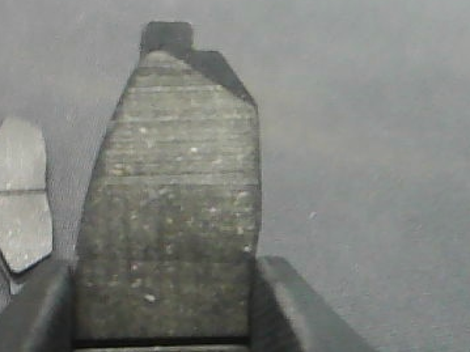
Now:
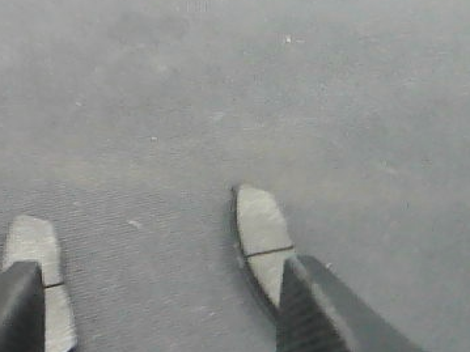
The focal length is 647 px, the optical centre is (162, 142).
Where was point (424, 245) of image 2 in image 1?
[408, 209]
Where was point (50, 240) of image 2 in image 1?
[37, 147]
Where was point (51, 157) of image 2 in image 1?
[47, 67]
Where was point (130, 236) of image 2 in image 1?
hidden
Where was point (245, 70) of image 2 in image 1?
[253, 15]
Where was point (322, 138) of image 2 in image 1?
[322, 92]
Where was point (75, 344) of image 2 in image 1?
[50, 251]
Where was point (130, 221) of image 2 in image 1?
hidden
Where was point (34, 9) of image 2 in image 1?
out of view
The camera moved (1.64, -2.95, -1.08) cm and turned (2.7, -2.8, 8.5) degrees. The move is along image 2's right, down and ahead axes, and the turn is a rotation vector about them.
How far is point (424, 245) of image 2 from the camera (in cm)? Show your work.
Same point in image 1: (408, 209)
Lens distortion: small
Without the rotation = (408, 209) rotated by (-2.7, 2.8, -8.5) degrees = (456, 201)
Disparity in y = 201 - 245 = -44 px
Pixels from centre = 201 - 142 = 59 px
Depth = (focal length * move down - pixels from centre * move ahead) / disparity = (647 * (-2.95) - 59 * (-1.08)) / (-44) = (-1908.65 - (-63.72)) / (-44) = -1844.93 / (-44) = 41.9 cm
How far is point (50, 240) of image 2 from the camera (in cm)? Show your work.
Same point in image 1: (37, 147)
Lens distortion: small
Without the rotation = (37, 147) rotated by (-2.7, 2.8, -8.5) degrees = (74, 193)
Disparity in y = 193 - 240 = -47 px
Pixels from centre = 193 - 142 = 51 px
Depth = (focal length * move down - pixels from centre * move ahead) / disparity = (647 * (-2.95) - 51 * (-1.08)) / (-47) = (-1908.65 - (-55.08)) / (-47) = -1853.57 / (-47) = 39.4 cm
